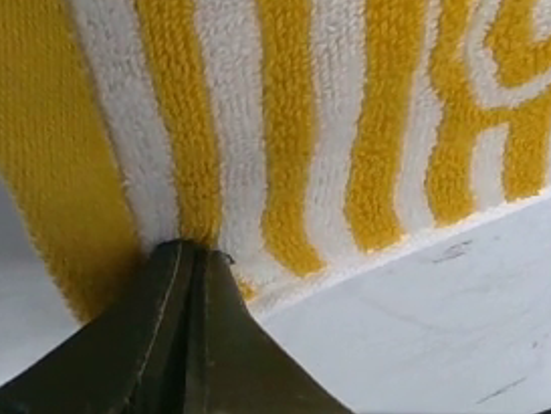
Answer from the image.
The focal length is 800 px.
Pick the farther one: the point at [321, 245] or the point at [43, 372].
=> The point at [321, 245]
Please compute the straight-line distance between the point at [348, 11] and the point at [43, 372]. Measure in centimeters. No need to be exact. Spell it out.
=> Seven centimetres
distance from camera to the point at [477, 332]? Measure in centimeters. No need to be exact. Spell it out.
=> Twenty-three centimetres
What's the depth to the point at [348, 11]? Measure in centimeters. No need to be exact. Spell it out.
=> Eleven centimetres
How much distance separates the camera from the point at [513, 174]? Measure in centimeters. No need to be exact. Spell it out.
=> Seventeen centimetres
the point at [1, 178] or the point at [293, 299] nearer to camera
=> The point at [1, 178]
